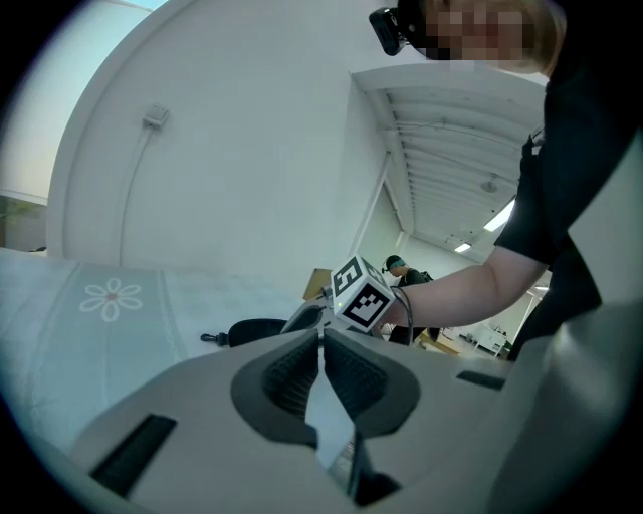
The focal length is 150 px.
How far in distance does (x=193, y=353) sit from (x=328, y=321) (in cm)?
24.3

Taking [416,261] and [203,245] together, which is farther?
[416,261]

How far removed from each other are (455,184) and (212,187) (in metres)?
2.90

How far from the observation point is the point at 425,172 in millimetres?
1898

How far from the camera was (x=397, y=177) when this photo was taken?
2.06m

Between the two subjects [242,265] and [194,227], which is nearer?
[194,227]

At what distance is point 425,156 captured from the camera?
160.2 cm

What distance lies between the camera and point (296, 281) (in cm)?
121.5

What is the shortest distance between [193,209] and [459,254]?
18.025ft

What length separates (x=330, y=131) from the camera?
34.69 inches

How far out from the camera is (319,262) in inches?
53.70

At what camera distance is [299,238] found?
1072 mm

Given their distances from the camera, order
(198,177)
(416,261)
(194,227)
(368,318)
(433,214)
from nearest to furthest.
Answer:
1. (368,318)
2. (198,177)
3. (194,227)
4. (433,214)
5. (416,261)

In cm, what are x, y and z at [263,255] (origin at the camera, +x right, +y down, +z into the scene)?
(-35.1, -0.2, 89.4)

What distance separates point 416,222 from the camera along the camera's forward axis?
367.8 centimetres

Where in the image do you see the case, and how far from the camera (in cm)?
(256, 329), 29.0 cm

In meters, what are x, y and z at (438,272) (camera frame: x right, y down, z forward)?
(3.446, 0.492, 3.810)

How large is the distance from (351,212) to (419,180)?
173.7 cm
